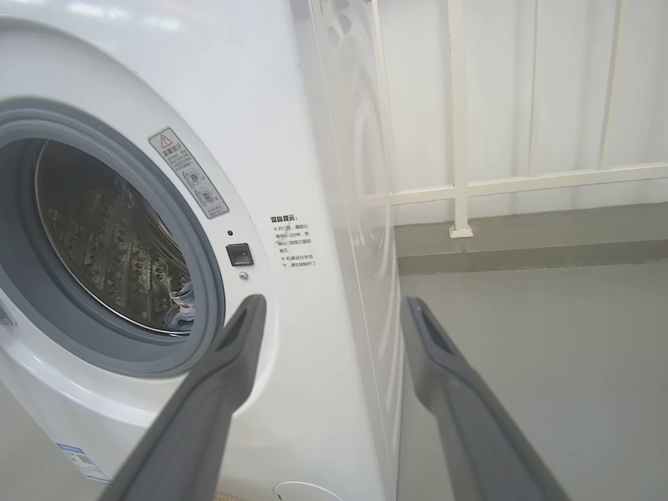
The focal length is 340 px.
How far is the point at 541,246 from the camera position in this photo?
1.029 m

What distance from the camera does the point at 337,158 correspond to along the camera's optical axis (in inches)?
11.04

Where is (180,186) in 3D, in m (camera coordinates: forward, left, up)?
(0.300, 0.136, 0.056)

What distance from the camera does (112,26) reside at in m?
0.236

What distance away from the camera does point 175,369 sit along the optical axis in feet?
1.343

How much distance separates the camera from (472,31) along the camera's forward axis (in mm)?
994

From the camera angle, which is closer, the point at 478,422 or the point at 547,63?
the point at 478,422

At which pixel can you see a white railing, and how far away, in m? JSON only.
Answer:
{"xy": [463, 125], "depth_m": 1.060}

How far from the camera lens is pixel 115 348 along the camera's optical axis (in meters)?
0.457

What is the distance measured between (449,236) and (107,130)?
107.7 centimetres

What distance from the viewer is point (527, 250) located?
3.411 feet

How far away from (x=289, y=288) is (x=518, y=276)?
95.2 cm

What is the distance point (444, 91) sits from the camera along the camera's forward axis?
1.062 metres

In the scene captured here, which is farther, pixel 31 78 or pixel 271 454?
pixel 271 454

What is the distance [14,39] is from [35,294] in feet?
1.069

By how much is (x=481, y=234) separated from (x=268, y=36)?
1.096 metres

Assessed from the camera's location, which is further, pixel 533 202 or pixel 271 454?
pixel 533 202

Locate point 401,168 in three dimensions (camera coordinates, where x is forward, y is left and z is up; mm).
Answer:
(1181, -227, 276)
